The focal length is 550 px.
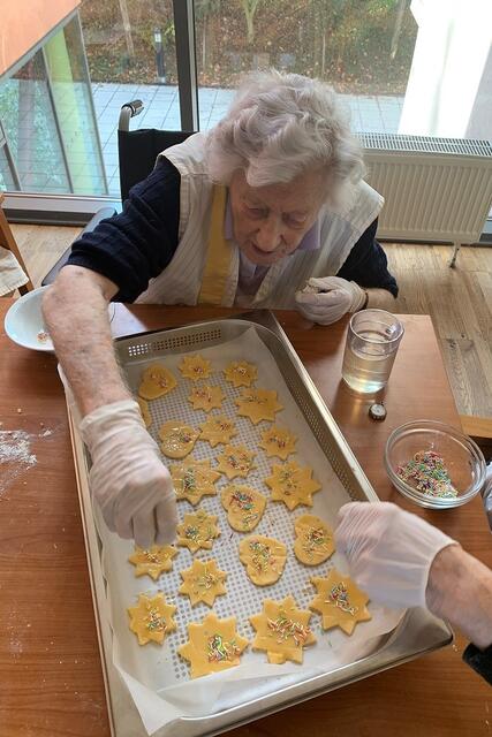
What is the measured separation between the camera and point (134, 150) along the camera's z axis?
1727 mm

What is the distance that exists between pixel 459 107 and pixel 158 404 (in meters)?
2.45

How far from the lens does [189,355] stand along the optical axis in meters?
1.28

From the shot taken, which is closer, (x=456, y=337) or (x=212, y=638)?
(x=212, y=638)

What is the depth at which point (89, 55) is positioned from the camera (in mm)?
2766

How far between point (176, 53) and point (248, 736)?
2732 mm

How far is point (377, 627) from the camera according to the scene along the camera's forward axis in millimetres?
854

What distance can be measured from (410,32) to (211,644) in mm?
2670

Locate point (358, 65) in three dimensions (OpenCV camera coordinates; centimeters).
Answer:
(54, -144, 263)

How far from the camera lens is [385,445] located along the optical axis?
1.08 meters

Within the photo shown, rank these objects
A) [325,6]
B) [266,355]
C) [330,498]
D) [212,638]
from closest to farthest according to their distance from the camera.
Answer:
[212,638]
[330,498]
[266,355]
[325,6]

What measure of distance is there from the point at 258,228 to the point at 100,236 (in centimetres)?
35

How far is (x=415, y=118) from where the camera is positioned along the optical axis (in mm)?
2844

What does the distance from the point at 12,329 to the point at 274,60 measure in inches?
79.6

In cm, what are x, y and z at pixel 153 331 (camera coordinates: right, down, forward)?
(-21, -9, 127)

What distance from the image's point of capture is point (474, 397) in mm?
2346

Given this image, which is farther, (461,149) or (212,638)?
(461,149)

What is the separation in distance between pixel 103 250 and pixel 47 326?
22 cm

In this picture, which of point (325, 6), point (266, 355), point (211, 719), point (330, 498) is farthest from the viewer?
point (325, 6)

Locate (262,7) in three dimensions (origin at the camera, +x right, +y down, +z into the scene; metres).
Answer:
(0.07, -1.60, 2.46)

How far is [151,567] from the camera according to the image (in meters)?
0.94

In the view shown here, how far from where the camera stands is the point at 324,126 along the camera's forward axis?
1.14 meters

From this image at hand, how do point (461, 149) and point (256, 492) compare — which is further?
point (461, 149)
